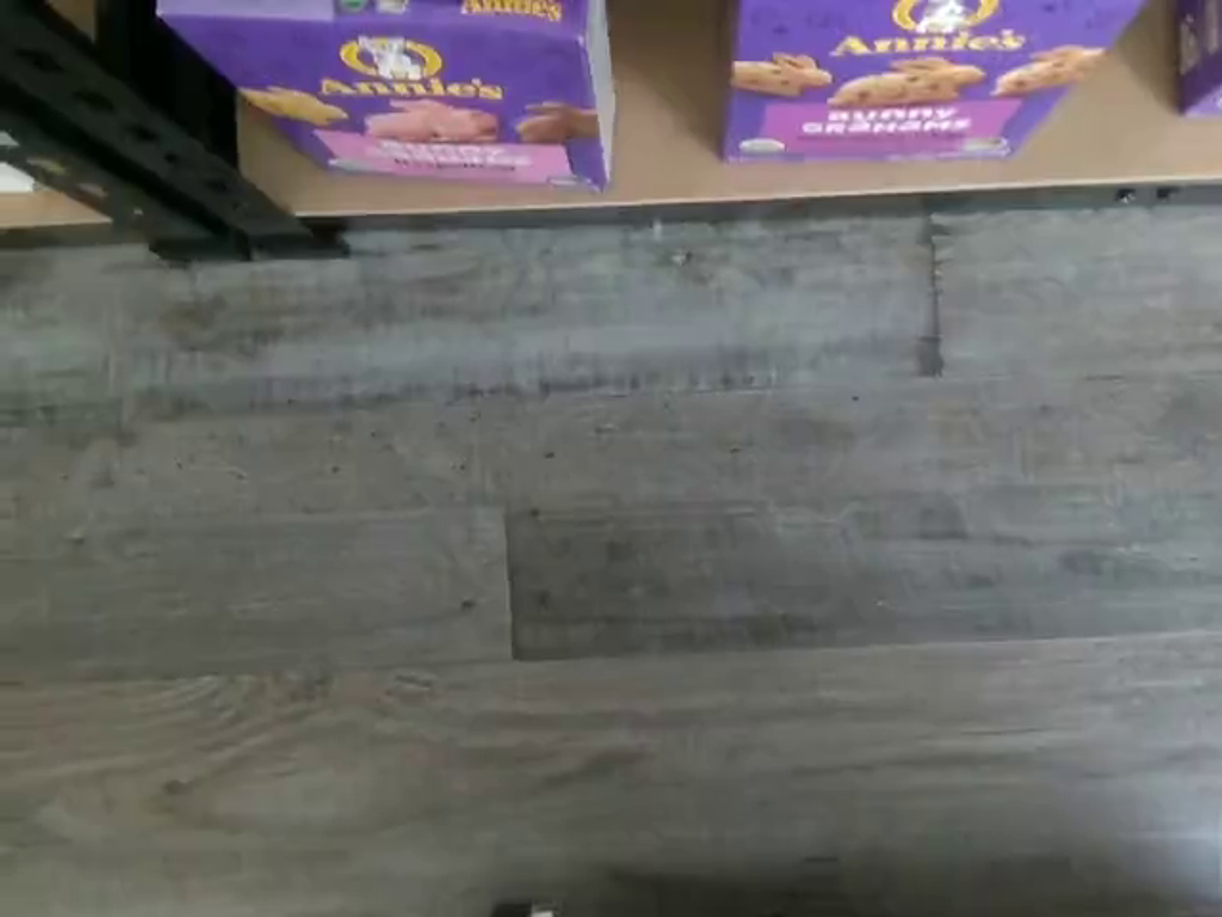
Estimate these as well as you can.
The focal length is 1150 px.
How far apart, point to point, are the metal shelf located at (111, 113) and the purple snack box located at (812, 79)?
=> That's roughly 26.1 cm.
